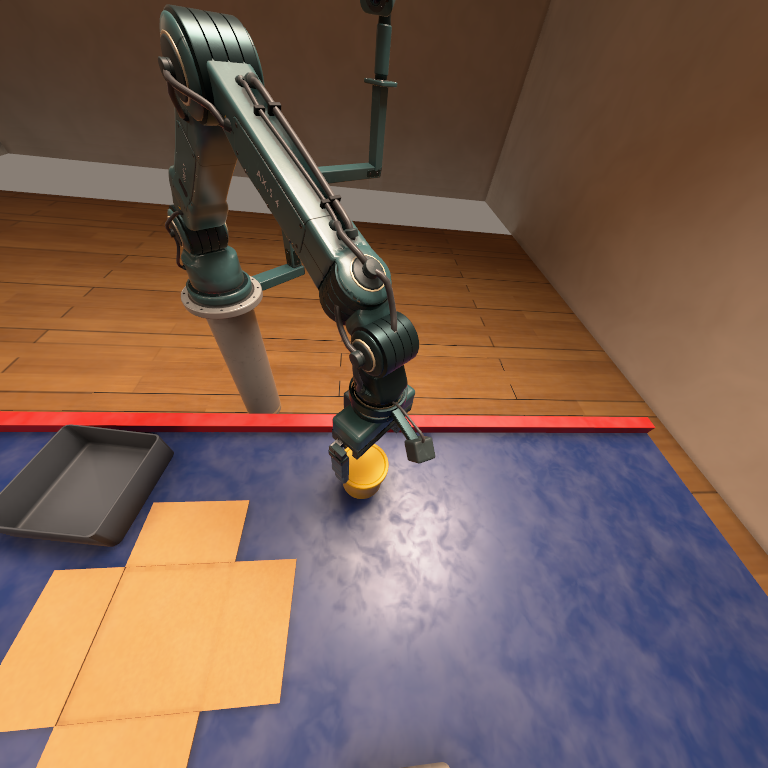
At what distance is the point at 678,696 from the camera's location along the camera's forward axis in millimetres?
390

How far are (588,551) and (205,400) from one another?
1706mm

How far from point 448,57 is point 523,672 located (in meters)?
4.89

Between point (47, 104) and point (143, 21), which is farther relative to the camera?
point (47, 104)

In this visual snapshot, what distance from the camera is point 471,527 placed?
1.651 feet

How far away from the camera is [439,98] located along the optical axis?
11.187ft

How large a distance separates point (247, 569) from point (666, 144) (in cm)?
299.2

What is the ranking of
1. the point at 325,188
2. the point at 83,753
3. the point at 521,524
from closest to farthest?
the point at 325,188 → the point at 83,753 → the point at 521,524

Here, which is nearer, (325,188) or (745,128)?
(325,188)

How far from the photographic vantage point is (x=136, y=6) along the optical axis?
279.2 cm

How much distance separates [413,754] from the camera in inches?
13.15

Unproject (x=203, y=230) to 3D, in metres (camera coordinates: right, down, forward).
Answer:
(-0.349, -0.297, 0.556)

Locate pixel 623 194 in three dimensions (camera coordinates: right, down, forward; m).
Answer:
(1.737, -1.374, 2.082)

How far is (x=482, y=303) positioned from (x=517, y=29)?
3169 millimetres

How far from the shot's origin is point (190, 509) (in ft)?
1.54

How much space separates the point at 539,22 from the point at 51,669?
5327 millimetres

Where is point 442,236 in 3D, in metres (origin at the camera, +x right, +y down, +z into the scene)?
(0.671, -1.692, 3.295)

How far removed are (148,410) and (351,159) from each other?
3960mm

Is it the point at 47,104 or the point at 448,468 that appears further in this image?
the point at 47,104

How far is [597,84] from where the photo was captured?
2.33 metres

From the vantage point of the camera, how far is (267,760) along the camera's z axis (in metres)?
0.32

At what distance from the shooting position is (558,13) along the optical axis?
2799 millimetres

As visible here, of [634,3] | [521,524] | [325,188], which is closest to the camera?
[325,188]
